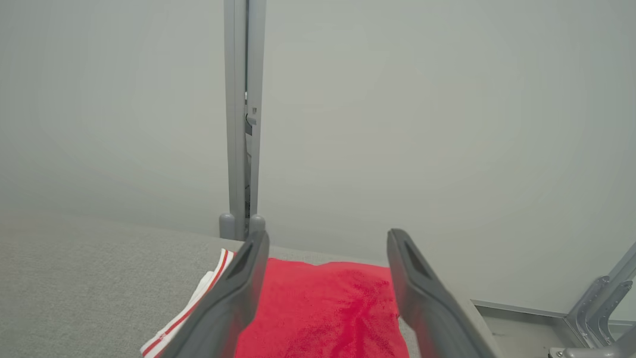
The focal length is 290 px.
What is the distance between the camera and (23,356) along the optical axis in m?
0.244

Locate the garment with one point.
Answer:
(324,332)

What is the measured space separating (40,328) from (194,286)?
14.2 centimetres

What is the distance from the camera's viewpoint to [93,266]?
0.349 meters

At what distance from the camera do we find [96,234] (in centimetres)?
40.8

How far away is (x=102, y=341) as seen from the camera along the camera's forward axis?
266 mm

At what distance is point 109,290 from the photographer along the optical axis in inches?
12.58

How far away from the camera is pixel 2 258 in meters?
0.342

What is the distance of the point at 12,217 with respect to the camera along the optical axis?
0.421 m

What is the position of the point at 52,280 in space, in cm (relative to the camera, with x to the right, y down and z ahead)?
(-30.0, 11.5, 32.2)

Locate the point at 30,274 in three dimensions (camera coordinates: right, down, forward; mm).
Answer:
(-329, 109, 325)

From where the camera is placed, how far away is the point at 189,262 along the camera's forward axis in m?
0.375
